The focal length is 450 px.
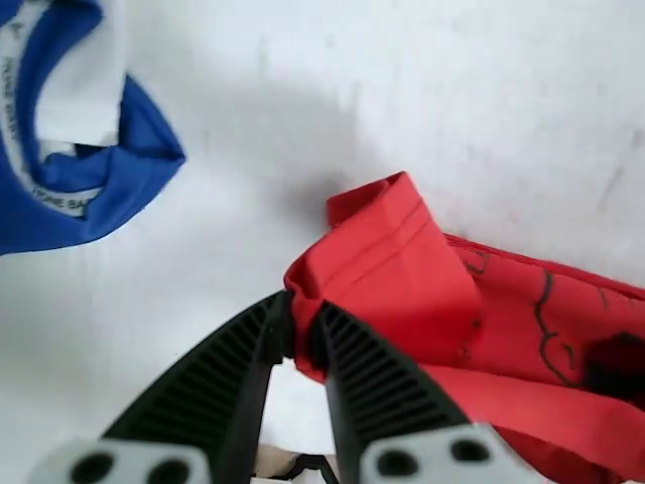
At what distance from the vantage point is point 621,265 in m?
0.220

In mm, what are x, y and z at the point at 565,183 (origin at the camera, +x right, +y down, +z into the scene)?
(108, -26, 202)

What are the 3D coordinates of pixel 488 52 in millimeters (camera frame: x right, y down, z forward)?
(65, -74, 179)

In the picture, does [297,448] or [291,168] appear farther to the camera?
[297,448]

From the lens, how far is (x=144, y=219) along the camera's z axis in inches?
8.16

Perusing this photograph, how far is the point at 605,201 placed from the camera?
20.6cm

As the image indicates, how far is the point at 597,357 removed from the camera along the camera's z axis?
0.699 feet

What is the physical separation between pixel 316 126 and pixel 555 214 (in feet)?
0.380

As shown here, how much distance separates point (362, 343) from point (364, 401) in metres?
0.020

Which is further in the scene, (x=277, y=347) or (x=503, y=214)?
(x=503, y=214)

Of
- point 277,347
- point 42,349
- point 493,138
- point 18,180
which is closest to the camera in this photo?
point 277,347

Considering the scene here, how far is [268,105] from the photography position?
0.186 meters

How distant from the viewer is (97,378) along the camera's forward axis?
0.246 meters

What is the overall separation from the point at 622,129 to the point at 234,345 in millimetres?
185

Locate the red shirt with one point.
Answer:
(393, 273)

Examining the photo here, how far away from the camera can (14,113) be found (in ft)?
0.503

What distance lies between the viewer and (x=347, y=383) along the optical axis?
96mm

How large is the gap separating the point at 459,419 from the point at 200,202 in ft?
0.501
